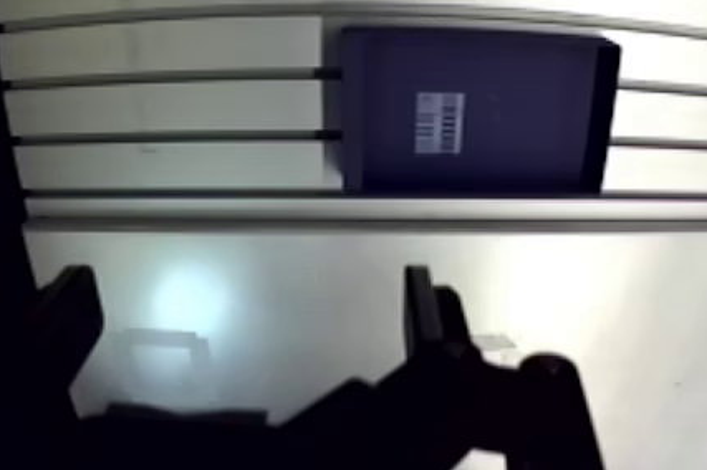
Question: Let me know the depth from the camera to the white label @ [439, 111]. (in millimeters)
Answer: 484

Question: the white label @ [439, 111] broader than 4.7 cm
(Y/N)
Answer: N

